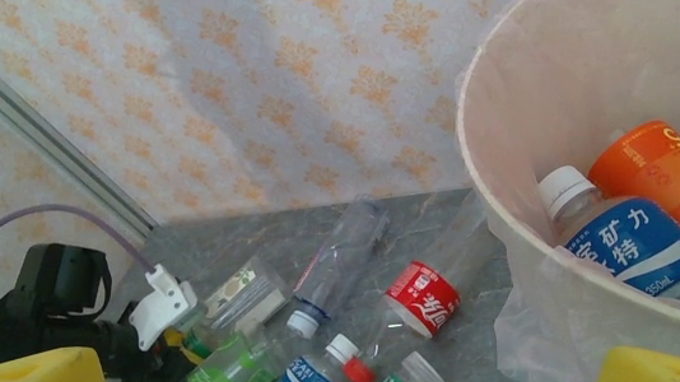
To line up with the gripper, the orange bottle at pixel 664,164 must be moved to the left in this image.
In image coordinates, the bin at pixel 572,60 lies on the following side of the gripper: right.
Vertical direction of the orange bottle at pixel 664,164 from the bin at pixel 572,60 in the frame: down
